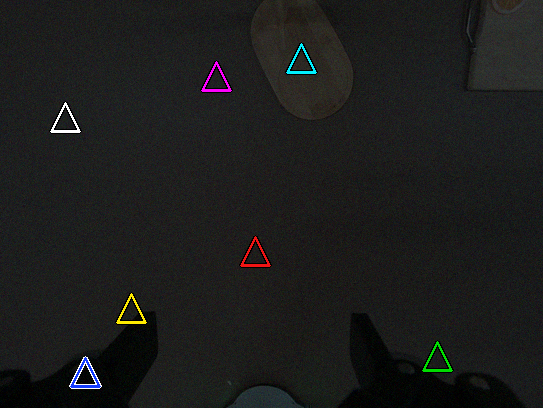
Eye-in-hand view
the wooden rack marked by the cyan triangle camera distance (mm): 563
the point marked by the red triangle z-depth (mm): 652
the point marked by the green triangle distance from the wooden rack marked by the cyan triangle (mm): 659
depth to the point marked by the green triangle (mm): 693
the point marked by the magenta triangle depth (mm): 582
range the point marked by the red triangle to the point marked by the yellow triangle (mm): 291
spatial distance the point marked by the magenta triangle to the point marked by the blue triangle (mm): 560
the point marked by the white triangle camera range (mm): 604
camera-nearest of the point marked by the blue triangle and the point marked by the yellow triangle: point marked by the blue triangle
